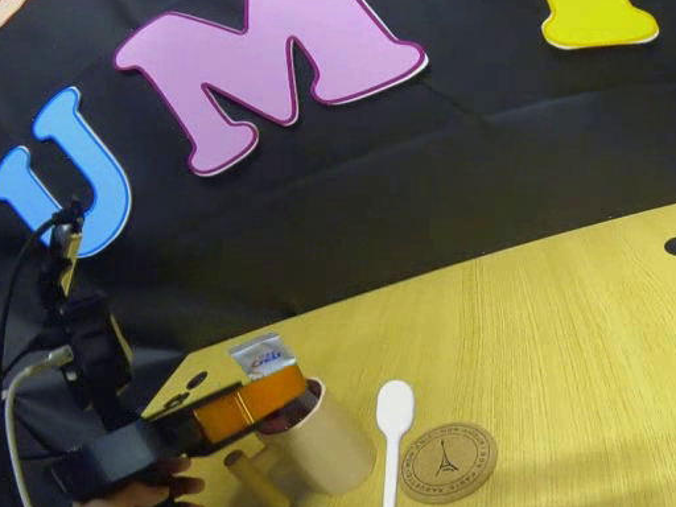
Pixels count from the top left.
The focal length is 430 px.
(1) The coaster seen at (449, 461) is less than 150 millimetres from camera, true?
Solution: No.
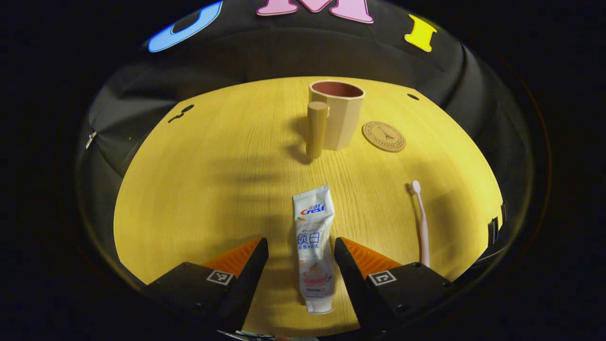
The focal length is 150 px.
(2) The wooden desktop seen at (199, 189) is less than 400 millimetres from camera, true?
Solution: Yes.
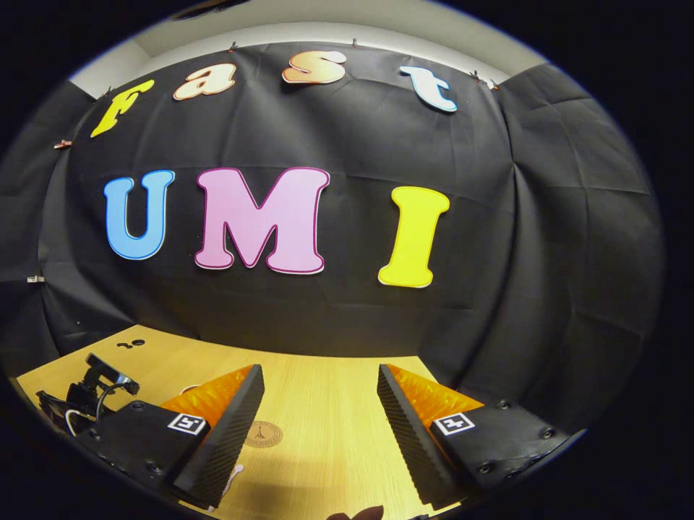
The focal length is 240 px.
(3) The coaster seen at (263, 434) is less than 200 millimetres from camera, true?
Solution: No.
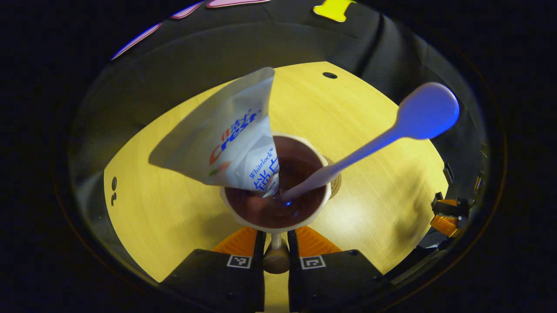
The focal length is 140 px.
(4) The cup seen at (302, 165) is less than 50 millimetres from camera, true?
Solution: No.
